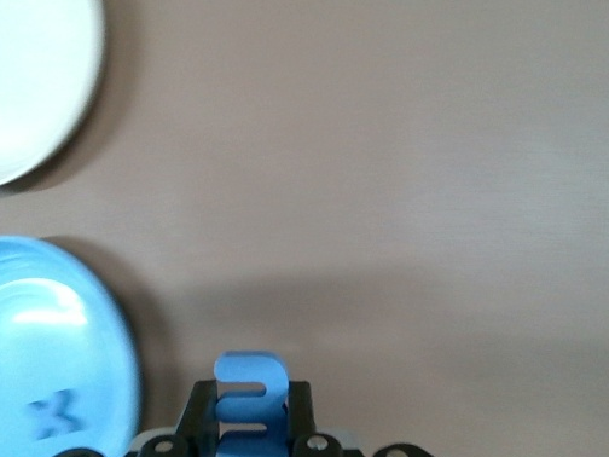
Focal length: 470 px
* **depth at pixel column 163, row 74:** 0.309 metres
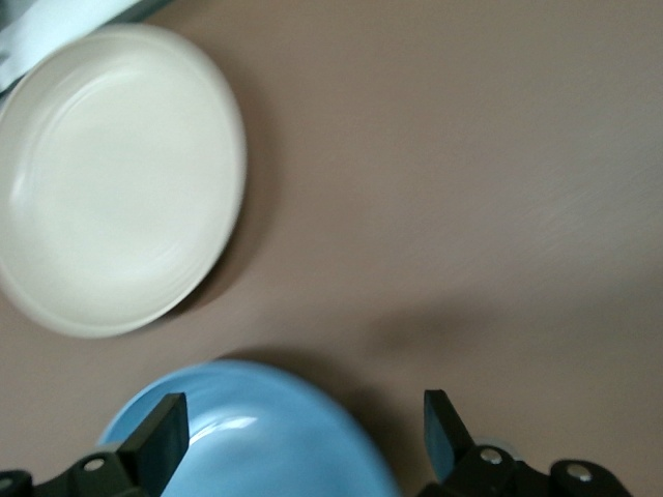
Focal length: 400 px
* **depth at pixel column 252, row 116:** 0.261 metres
